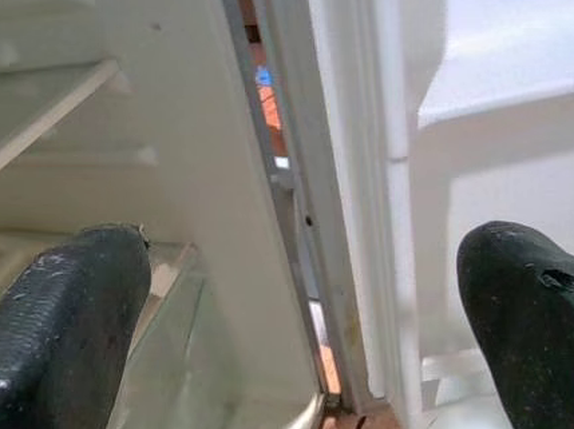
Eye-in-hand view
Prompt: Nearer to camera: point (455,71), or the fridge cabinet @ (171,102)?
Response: point (455,71)

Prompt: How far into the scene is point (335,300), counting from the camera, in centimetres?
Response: 48.3 cm

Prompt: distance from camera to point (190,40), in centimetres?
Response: 36.3 cm

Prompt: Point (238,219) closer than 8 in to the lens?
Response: no

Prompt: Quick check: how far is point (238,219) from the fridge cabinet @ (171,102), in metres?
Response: 0.114 m

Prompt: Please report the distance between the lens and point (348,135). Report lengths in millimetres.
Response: 346 mm

